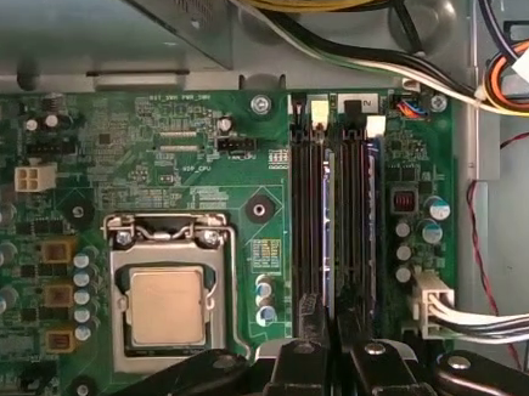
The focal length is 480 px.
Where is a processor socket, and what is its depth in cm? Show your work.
Position in the image: (167, 303)
Edge pixels: (166, 266), (166, 345)
Size in pixels = 345 - 266 = 79 px
Physical size ≈ 3.3 cm
Depth = focal length · physical size / size in pixels = 480 · 3.3 / 79 = 20.1 cm
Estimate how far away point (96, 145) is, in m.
0.199
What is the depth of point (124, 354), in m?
0.195
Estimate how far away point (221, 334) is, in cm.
19.5
